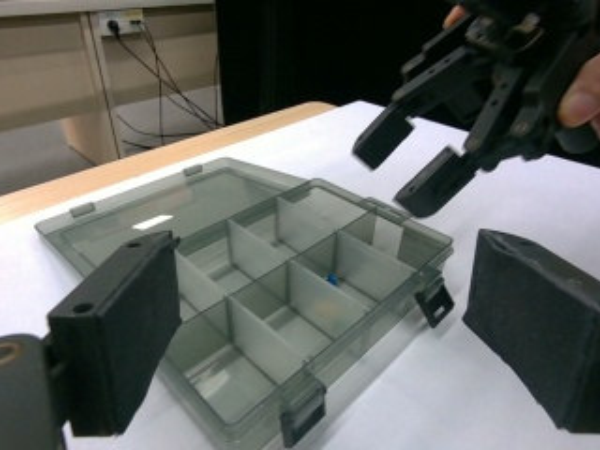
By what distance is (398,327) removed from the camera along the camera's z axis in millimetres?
273

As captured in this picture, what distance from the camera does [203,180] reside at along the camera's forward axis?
1.411ft

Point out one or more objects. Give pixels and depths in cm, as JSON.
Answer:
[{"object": "box", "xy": [257, 257], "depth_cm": 28.6}]

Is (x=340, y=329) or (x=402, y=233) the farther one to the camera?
(x=402, y=233)

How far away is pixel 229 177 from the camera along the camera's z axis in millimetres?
439

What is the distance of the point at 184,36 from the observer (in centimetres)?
161.3

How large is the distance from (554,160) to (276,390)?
494mm

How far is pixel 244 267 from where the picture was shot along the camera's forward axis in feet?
1.00

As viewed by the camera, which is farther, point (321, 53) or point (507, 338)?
point (321, 53)

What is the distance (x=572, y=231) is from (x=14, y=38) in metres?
1.55

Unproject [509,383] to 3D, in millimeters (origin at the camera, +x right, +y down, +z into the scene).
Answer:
(123, 94, 241)

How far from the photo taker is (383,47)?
114.2 cm

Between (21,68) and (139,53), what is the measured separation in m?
0.41

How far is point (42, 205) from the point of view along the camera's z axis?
1.357 ft

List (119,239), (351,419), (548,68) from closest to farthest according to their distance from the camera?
(548,68) < (351,419) < (119,239)

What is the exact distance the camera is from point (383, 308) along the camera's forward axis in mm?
233

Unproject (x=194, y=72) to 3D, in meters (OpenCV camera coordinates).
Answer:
(-0.450, -0.647, 1.710)

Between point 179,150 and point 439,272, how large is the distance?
1.283ft
